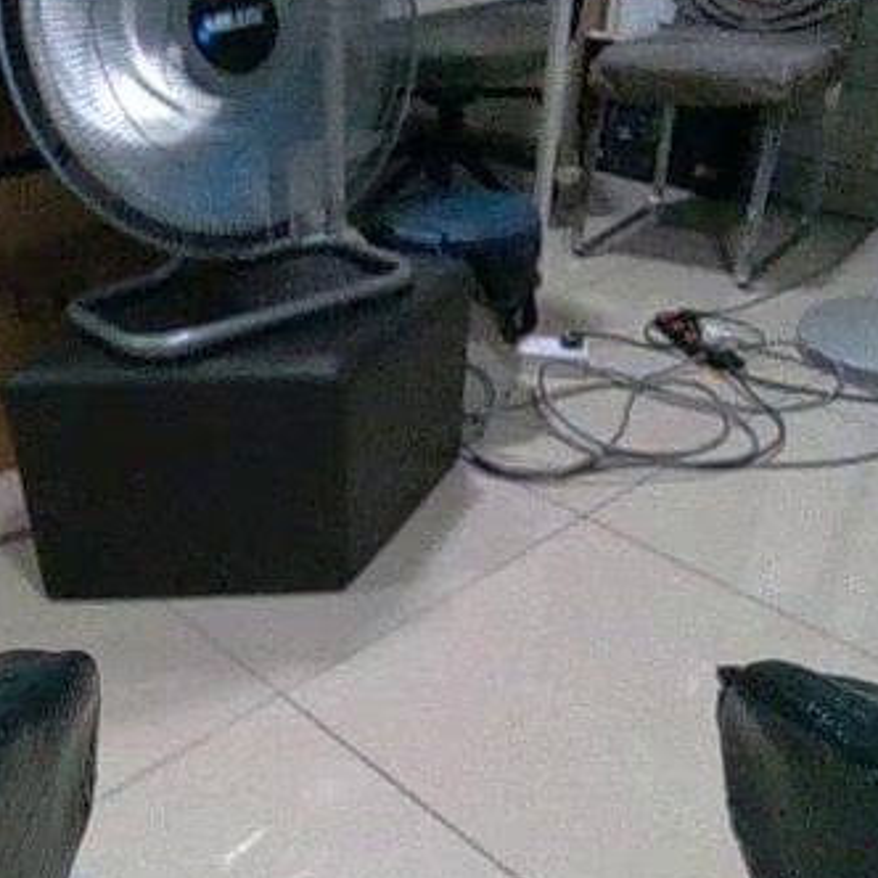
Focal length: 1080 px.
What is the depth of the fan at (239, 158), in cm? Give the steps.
Actual span ≈ 37.0 cm
Endpoints: (46, 158), (387, 158)
Apparent span = 387 - 46 = 341 px
Depth = focal length * actual span / apparent span = 1080 * 37.0 / 341 = 117.2 cm
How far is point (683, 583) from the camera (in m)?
1.29
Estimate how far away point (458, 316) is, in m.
1.36
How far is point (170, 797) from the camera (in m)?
1.04
